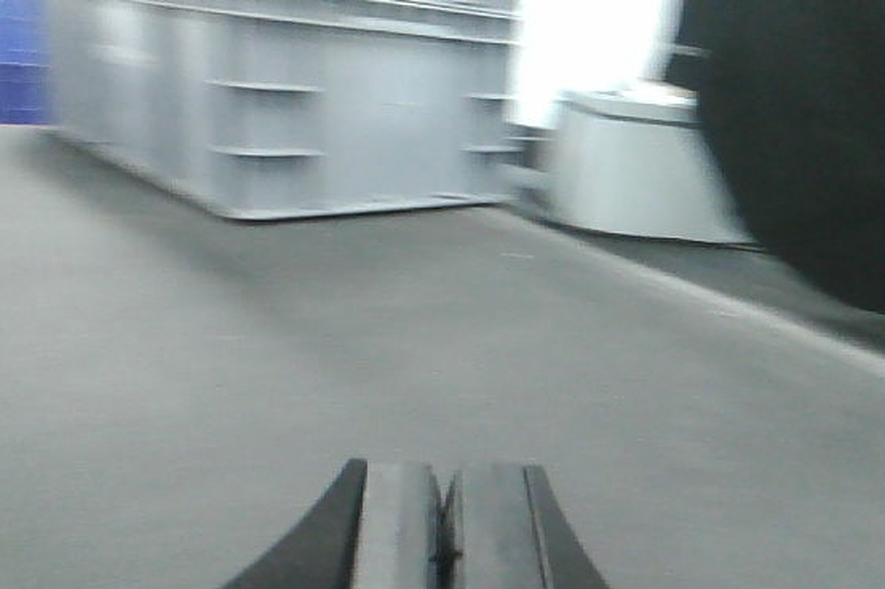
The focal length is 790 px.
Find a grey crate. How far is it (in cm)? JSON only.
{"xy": [259, 107], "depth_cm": 75.4}
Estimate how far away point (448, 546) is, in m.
0.091
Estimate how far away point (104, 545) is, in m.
0.325
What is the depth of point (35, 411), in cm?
41.5
